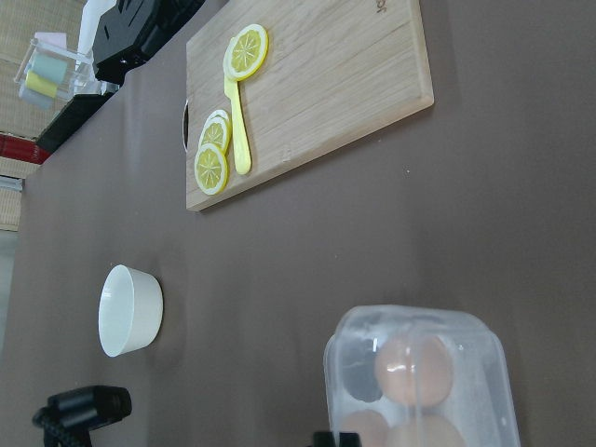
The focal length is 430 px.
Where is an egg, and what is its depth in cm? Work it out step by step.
Position in the image: (406, 363)
Edges: (375, 370), (452, 372)
Apparent span = sqrt((452 - 375)^2 + (372 - 370)^2) = 77 px
Actual span ≈ 4.1 cm
Depth = focal length * actual span / apparent span = 430 * 4.1 / 77 = 22.9 cm
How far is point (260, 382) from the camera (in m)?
0.410
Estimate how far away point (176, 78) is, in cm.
64.2
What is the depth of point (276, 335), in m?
0.403
